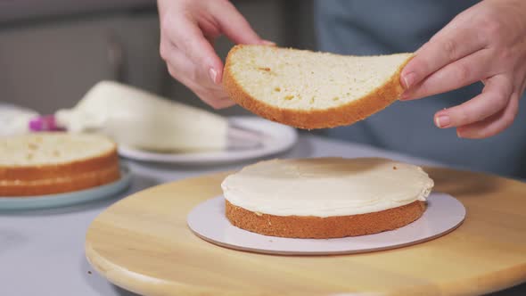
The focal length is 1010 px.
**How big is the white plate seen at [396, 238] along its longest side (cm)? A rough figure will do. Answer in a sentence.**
It's about 21cm long.

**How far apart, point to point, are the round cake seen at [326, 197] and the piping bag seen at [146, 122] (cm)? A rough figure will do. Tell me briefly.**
About 43cm apart.

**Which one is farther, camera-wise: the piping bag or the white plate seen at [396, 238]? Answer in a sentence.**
I think the piping bag.

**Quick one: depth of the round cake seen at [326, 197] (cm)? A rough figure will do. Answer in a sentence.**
I'd say 78cm.

